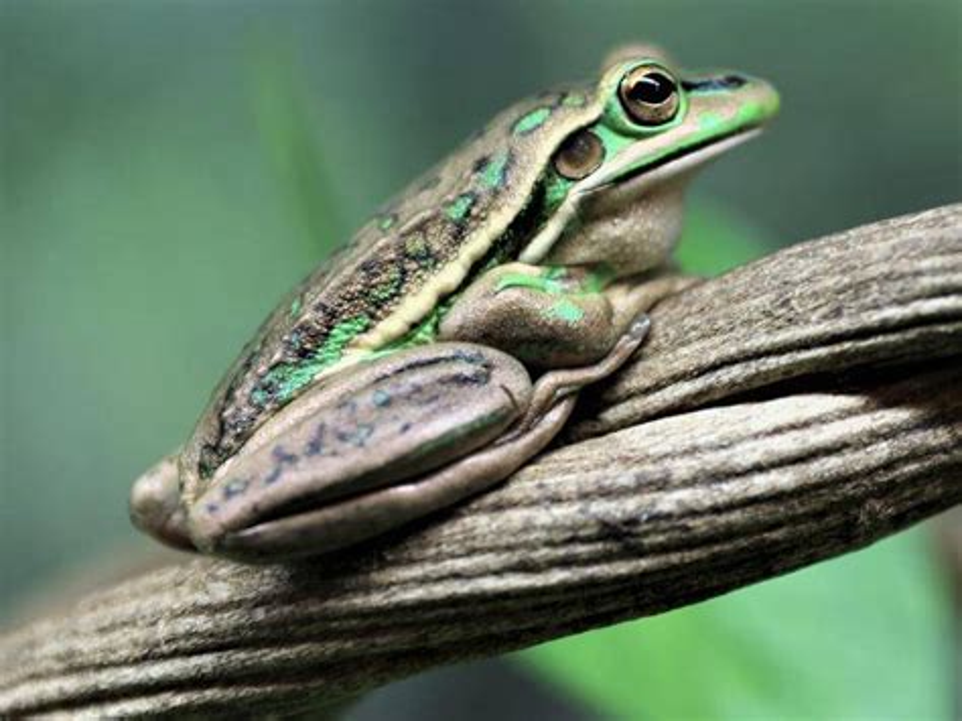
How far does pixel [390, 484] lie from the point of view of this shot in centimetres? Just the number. 14.9
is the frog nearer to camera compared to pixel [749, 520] No.
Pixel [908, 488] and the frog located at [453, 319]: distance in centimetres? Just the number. 4.6
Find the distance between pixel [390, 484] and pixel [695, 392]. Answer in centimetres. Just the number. 2.7
